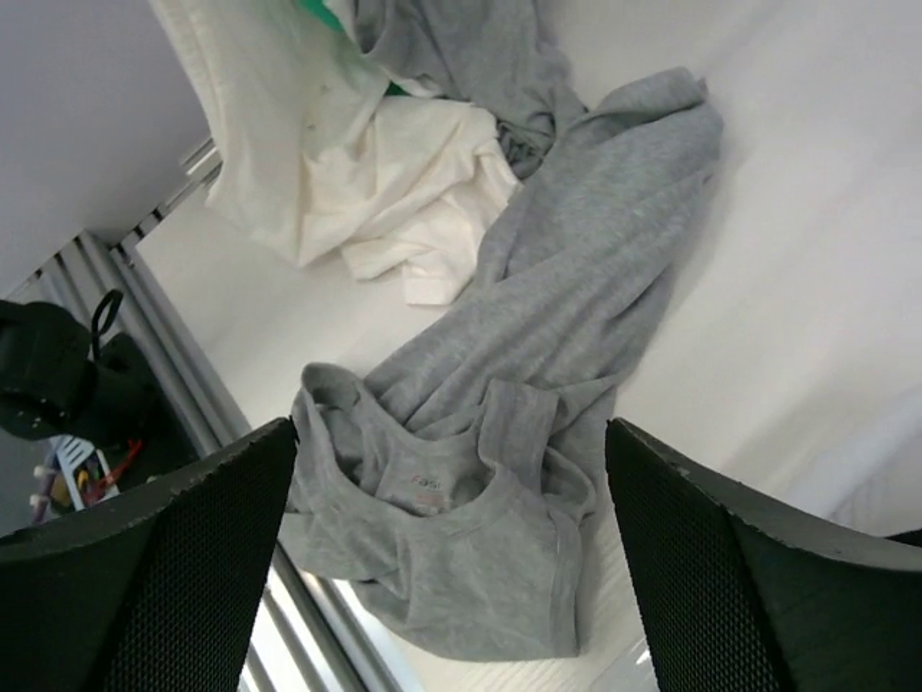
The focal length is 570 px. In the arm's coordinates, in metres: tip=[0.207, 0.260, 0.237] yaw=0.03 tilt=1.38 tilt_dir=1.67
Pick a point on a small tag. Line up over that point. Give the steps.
Small tag: at (424, 482)
Where the gripper would land: (561, 540)
Gap right in the picture ~ -0.084 m
Gap up in the picture ~ 0.042 m
Picture right, in the arm's axes = (cos(yaw), sin(yaw)) = (cos(0.03), sin(0.03)) = (1.000, 0.030)
Picture up, in the arm's axes = (-sin(yaw), cos(yaw)) = (-0.030, 1.000)
Move = gap right * picture right + gap up * picture up = -0.084 * (1.000, 0.030) + 0.042 * (-0.030, 1.000) = (-0.085, 0.039) m
Goal = tip + move = (0.207, 0.260) + (-0.085, 0.039) = (0.122, 0.299) m
Distance to move = sqrt((-0.085)**2 + 0.039**2) = 0.094 m
Lined up before moving (within 0.02 m)? 0.094 >= 0.02, so no
